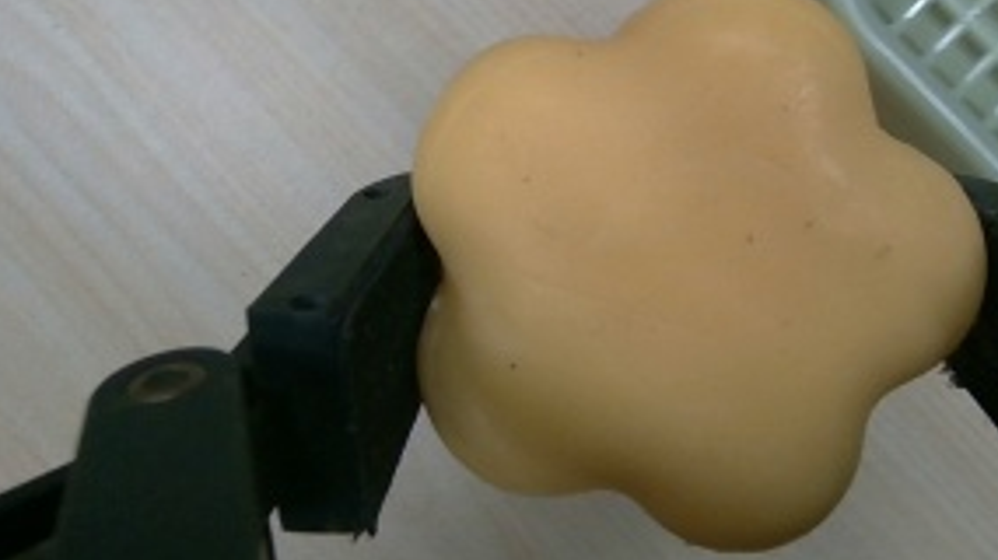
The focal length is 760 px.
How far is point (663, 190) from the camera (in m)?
0.075
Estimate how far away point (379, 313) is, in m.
0.074
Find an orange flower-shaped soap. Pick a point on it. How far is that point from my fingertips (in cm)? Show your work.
Where the fingertips would meet: at (678, 218), depth: about 11.2 cm
Orange flower-shaped soap: at (716, 253), depth: about 7.4 cm
Forward = object depth - fingertip depth = 7.4 - 11.2 = -3.8 cm
Right of the fingertips: about 0.1 cm
Down from the fingertips: about 0.1 cm
Total distance = sqrt(forward^2 + right^2 + down^2) = sqrt((-3.8)^2 + 0.1^2 + 0.1^2) = 3.8 cm
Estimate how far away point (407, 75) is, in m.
0.159
